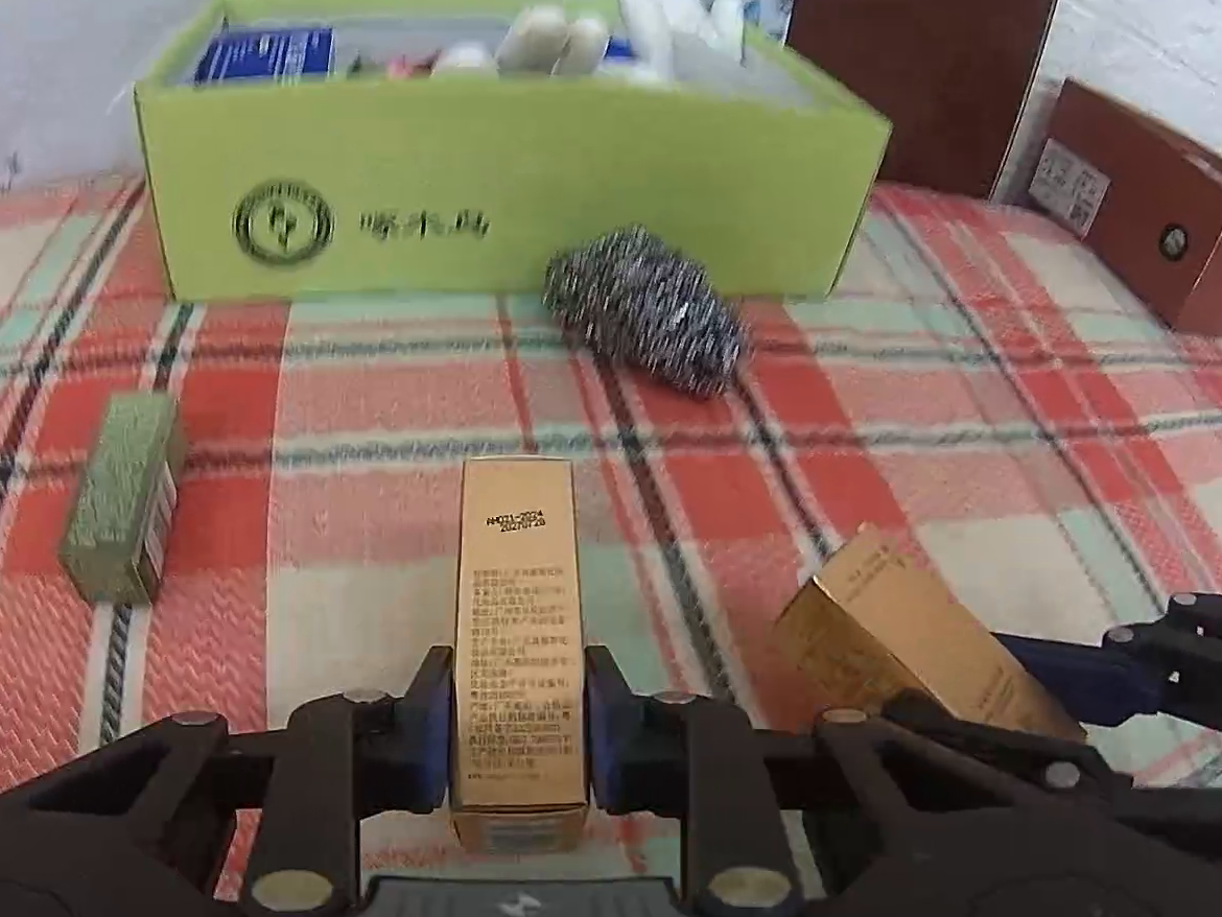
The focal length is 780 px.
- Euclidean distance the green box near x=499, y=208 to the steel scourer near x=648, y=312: 0.07 meters.
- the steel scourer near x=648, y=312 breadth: 0.04 meters.
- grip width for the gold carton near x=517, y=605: 0.02 meters.
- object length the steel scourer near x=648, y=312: 0.07 meters.
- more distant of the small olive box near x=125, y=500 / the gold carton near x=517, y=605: The small olive box.
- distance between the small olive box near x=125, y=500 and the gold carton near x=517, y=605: 0.11 meters.
